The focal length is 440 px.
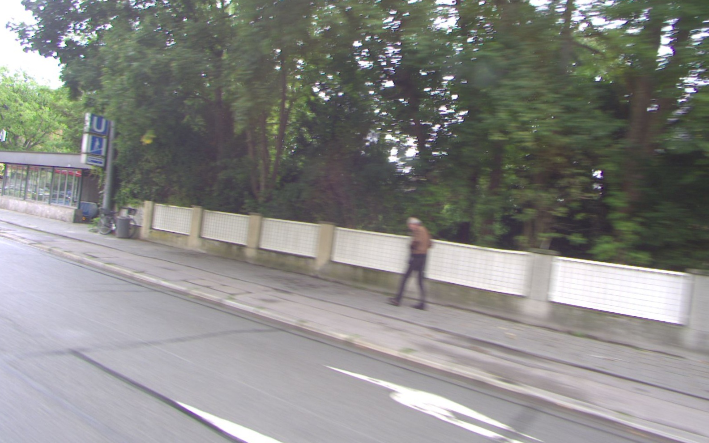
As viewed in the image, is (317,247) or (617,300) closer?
(617,300)

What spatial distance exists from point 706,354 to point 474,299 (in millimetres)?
4181

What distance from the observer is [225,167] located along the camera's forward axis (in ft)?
48.2

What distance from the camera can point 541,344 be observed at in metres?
7.30

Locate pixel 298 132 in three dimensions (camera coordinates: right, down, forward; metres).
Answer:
(-2.22, -3.39, 17.80)

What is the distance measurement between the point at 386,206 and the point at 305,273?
2891 mm

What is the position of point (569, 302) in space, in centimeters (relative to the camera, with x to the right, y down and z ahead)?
(436, 158, 872)

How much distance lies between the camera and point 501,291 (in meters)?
9.50

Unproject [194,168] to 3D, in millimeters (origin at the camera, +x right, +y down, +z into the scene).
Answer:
(-5334, -1675, 15030)

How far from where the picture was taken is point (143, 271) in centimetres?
1040

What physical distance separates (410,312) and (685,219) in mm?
5244

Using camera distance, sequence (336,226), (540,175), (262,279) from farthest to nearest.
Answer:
(336,226)
(262,279)
(540,175)

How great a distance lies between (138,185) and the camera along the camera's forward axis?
57.4 feet

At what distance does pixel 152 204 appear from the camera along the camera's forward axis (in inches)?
660

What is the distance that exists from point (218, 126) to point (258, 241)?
171 inches

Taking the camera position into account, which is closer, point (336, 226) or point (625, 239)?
point (625, 239)

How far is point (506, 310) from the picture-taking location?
925 centimetres

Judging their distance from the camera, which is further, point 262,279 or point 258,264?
point 258,264

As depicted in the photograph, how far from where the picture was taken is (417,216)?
11.1 meters

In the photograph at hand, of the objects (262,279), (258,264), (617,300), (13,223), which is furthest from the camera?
(13,223)

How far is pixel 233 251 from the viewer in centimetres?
1415

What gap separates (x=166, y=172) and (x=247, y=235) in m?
4.60

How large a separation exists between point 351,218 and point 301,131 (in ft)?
24.0
